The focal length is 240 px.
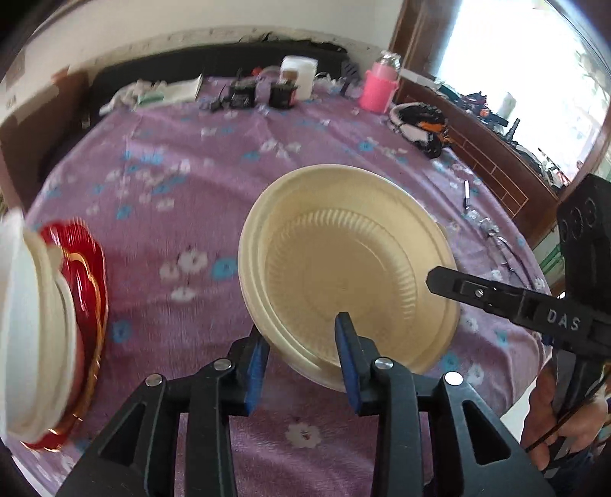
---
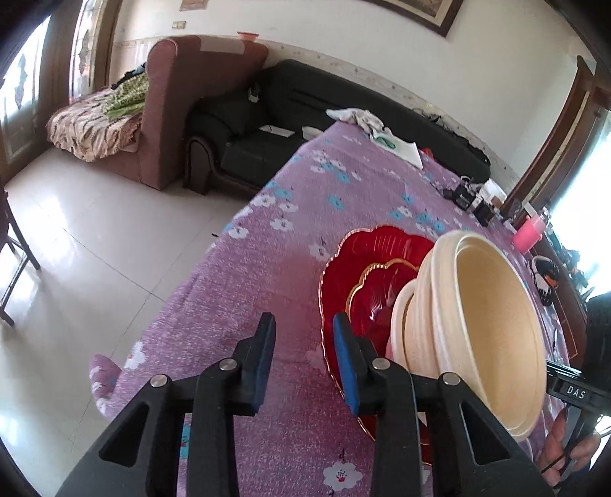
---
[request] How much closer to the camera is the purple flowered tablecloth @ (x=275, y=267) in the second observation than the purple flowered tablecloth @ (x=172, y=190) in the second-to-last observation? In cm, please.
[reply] 5.4 cm
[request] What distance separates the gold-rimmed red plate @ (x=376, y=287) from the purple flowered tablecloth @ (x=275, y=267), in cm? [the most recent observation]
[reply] about 7.9 cm
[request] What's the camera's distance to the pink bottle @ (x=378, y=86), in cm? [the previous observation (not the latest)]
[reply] about 46.7 cm
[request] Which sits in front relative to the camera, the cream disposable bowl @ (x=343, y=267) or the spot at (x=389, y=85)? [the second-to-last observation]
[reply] the cream disposable bowl @ (x=343, y=267)
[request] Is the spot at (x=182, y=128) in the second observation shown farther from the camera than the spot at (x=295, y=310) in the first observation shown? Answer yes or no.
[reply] yes
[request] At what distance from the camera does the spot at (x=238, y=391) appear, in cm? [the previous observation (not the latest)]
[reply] about 6.7 cm
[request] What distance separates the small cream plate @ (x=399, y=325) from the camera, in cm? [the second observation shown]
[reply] about 11.3 cm
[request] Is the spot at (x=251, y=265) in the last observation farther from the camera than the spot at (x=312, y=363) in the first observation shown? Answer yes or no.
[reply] yes
